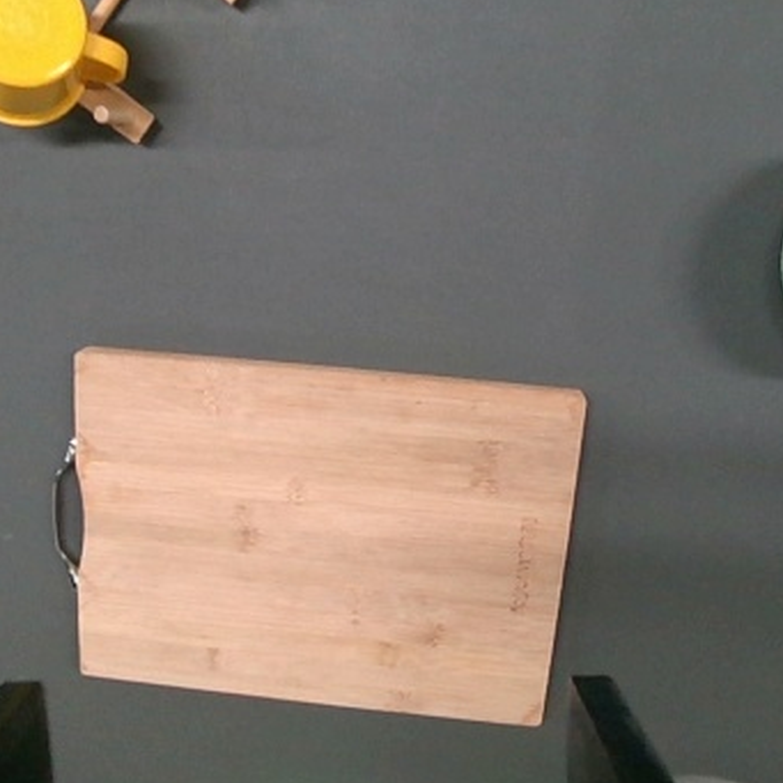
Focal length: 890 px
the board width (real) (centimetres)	32.3
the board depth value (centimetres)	59.1
